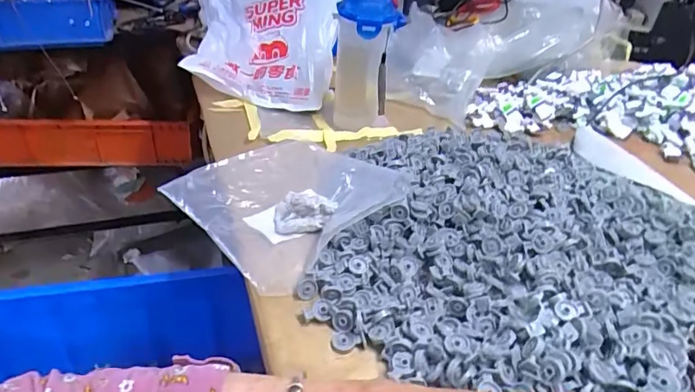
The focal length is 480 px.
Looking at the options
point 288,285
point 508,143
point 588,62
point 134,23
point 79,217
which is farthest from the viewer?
point 79,217

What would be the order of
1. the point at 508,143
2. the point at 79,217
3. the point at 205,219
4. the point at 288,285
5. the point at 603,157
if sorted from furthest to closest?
the point at 79,217 > the point at 603,157 > the point at 508,143 > the point at 205,219 > the point at 288,285

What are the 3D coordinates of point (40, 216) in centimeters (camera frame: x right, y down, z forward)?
(-94.8, 6.3, 149.1)

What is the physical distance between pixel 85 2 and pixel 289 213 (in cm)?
60.2

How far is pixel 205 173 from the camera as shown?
579 mm

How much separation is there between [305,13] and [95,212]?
1069 millimetres

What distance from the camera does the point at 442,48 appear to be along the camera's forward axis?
0.831m

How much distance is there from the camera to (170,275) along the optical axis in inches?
29.33

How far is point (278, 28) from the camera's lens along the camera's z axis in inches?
31.62

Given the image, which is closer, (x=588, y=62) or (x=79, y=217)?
(x=588, y=62)

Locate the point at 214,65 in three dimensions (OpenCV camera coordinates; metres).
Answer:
(-0.213, -0.210, 0.776)

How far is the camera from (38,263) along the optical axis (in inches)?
59.41

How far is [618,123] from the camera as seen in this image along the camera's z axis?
2.592 feet

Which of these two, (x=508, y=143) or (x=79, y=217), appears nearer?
(x=508, y=143)

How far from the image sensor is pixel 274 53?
2.529ft

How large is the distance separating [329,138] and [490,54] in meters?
0.347

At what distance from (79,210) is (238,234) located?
4.006 ft

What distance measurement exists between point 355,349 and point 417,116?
51.3 cm

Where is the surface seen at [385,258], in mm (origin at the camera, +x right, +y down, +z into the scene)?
(38, 63, 484)

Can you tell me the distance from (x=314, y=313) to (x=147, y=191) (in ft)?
3.837

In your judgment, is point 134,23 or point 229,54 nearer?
point 229,54

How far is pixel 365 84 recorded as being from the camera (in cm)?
72.4

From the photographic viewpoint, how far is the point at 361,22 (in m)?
0.627
